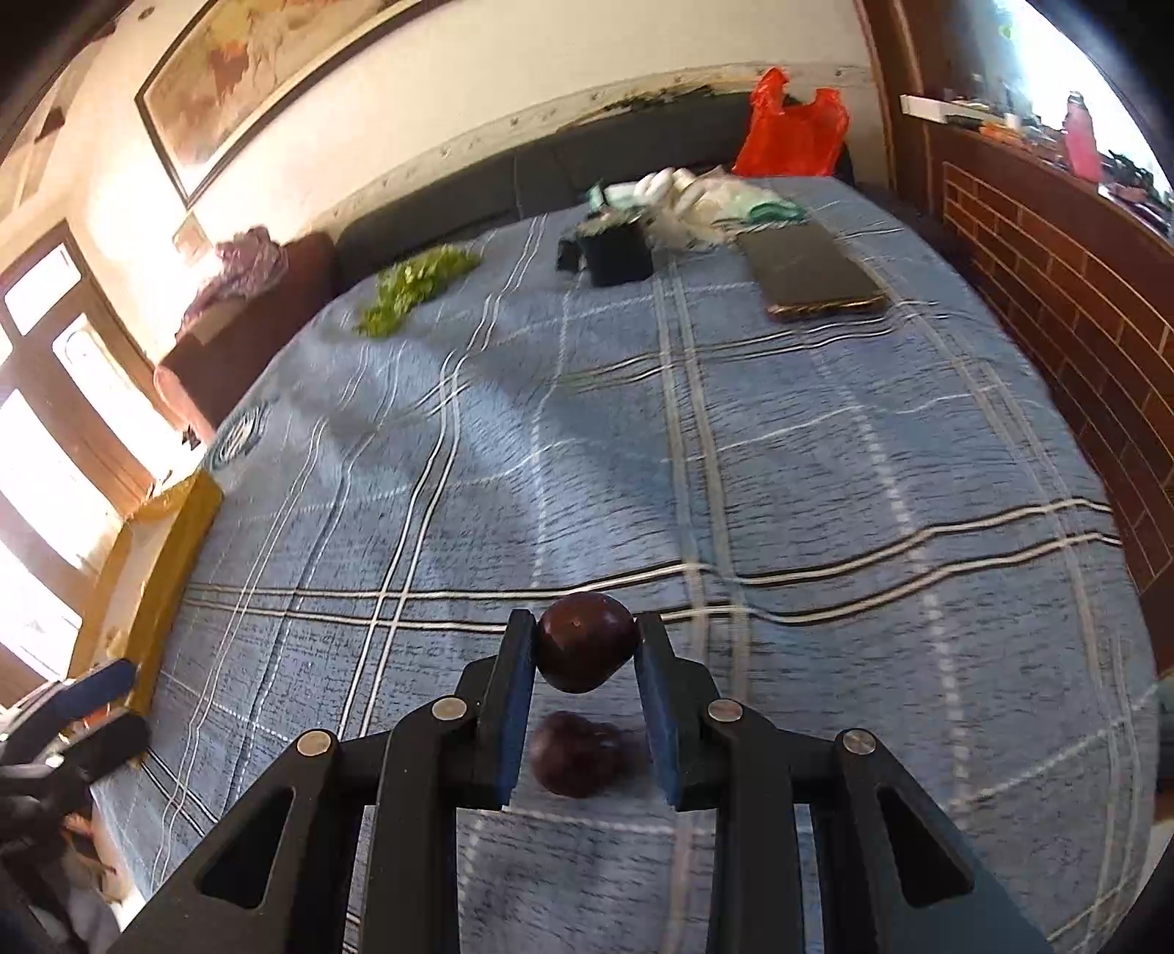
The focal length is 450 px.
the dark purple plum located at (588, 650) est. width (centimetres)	3
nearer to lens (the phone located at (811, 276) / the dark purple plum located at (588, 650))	dark purple plum
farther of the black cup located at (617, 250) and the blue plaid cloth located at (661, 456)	black cup
